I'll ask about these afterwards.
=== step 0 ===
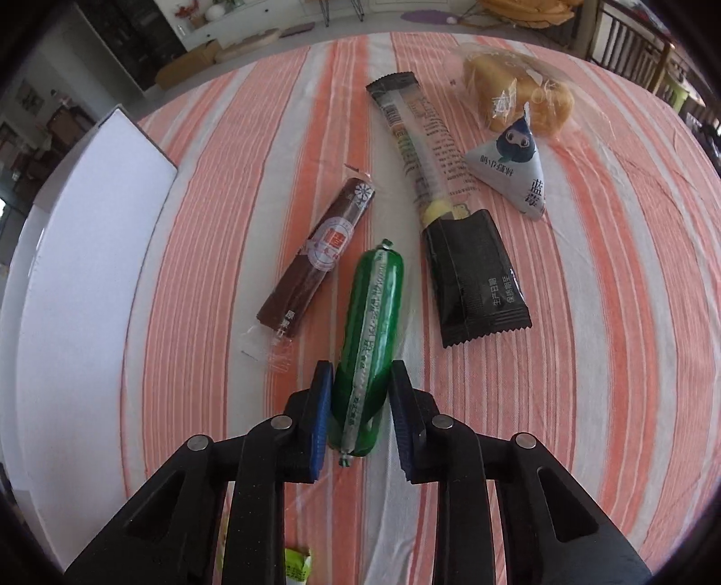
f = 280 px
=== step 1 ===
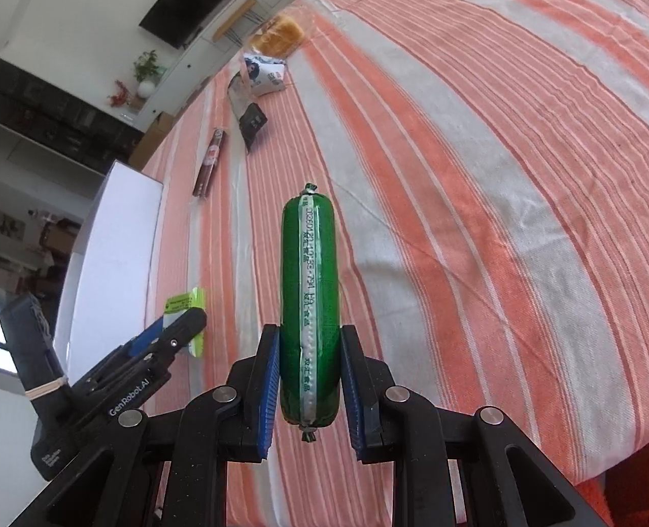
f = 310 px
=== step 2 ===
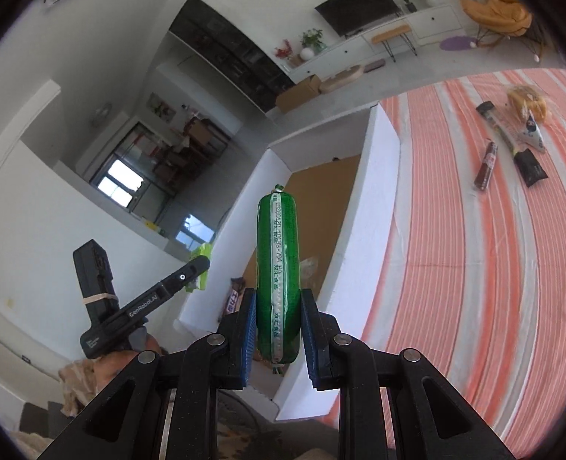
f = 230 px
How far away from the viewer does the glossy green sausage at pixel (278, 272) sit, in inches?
approx. 4.4 inches
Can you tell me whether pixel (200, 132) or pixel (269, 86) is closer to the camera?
pixel (269, 86)
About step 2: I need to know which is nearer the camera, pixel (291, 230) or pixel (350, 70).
pixel (291, 230)
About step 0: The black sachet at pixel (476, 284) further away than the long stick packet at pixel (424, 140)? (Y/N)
N
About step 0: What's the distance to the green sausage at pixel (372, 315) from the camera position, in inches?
approx. 4.6 inches
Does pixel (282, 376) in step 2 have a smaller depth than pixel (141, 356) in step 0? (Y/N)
N
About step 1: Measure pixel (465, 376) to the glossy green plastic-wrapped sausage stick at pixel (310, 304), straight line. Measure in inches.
approx. 3.1 inches
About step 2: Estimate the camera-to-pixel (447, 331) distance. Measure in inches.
approx. 7.2 inches
